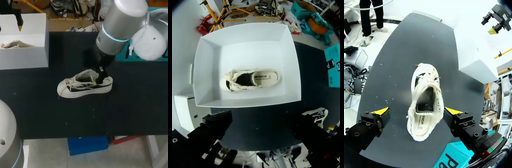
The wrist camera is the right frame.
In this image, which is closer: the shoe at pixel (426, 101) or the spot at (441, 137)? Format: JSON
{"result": "shoe at pixel (426, 101)"}
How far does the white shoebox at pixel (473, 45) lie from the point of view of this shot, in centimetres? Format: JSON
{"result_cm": 26.3}
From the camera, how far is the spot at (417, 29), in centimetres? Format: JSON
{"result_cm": 32.8}
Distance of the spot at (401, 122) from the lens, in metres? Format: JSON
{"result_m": 0.221}
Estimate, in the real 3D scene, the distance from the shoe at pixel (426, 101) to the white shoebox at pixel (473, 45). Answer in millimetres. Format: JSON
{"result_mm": 323}
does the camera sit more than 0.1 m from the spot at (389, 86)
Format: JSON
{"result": true}
